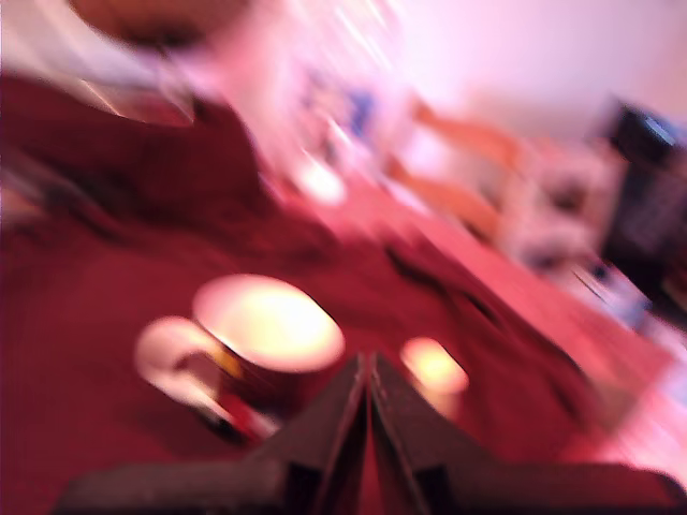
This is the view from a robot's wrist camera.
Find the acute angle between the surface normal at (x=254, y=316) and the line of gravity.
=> 76 degrees
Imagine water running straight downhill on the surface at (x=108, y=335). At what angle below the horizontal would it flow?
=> 0 degrees
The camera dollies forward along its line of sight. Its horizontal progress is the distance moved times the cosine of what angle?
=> 26 degrees
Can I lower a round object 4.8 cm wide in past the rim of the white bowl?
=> yep
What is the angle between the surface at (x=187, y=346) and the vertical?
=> 4 degrees
